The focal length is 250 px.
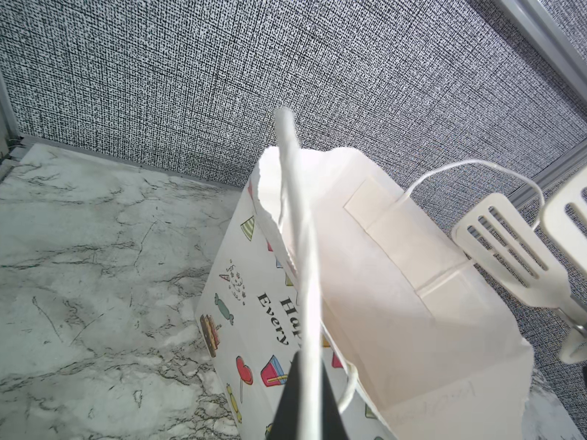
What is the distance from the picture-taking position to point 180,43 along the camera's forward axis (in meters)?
0.370

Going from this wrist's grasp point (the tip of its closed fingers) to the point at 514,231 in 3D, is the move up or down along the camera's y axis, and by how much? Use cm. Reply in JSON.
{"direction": "up", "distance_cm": 4.3}

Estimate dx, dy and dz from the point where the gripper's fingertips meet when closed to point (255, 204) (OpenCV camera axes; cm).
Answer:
(-2.5, -6.0, 5.9)

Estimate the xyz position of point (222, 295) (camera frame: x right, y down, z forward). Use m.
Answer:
(-0.071, 0.072, 0.250)

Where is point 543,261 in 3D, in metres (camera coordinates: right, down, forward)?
(0.188, 0.029, 0.178)

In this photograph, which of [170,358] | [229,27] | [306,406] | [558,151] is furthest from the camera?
[558,151]

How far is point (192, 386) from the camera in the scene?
0.285 m

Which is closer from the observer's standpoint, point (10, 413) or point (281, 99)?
point (10, 413)

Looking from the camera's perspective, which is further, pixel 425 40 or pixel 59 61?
pixel 425 40

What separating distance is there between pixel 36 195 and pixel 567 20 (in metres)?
0.868

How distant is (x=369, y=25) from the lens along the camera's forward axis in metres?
0.386

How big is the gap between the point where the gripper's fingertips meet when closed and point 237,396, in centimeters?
21.3

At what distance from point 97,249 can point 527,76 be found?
31.35 inches

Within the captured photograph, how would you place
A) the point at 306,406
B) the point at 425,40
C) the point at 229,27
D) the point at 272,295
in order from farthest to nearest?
the point at 425,40, the point at 229,27, the point at 272,295, the point at 306,406

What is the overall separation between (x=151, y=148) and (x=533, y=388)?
985 mm

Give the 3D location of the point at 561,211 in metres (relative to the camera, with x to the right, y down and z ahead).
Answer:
(0.148, -0.005, 0.131)

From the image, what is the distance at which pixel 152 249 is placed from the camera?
14.26 inches

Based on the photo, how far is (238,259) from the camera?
0.192 meters

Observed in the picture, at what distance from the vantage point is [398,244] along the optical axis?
216mm

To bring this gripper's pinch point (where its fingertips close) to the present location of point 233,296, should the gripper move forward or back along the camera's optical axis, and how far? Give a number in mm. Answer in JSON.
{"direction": "forward", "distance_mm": 134}

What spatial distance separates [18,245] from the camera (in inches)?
11.74

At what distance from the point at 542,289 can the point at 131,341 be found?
404mm

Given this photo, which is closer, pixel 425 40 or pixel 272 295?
pixel 272 295

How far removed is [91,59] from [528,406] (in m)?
1.020

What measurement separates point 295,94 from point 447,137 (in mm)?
365

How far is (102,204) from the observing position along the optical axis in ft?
1.214

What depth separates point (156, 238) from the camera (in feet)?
1.231
